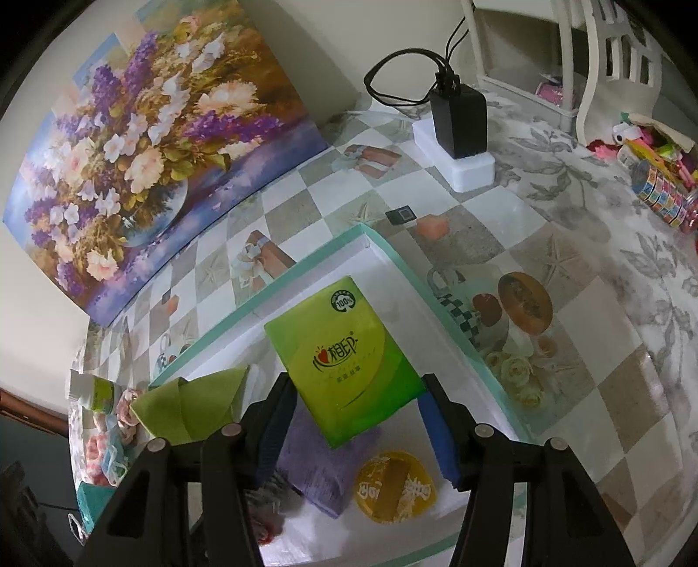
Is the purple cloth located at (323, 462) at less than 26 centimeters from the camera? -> Yes
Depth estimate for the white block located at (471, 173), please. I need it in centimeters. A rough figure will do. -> 21 centimeters
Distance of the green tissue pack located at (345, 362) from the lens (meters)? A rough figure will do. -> 0.11 meters
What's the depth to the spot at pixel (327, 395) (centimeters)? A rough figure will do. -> 10 centimeters
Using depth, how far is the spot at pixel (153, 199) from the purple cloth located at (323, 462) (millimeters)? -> 411 millimeters
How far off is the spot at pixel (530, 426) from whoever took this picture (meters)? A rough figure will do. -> 0.14 meters
